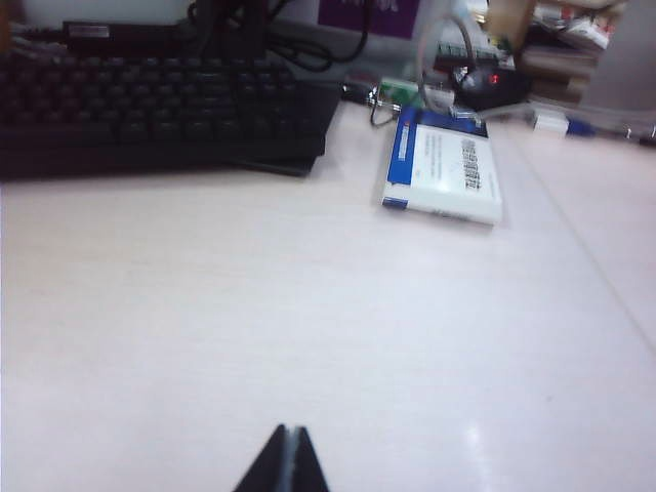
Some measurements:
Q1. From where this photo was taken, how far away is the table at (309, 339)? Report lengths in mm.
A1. About 269 millimetres.

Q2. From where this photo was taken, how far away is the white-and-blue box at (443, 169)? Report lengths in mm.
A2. About 410 millimetres.

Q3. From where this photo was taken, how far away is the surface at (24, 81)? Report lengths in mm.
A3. About 367 millimetres.

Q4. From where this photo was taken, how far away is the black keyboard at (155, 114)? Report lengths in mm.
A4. About 366 millimetres.

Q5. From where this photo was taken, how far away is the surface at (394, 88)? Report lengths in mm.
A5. About 562 millimetres.

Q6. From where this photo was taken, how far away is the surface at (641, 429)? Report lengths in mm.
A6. About 251 millimetres.

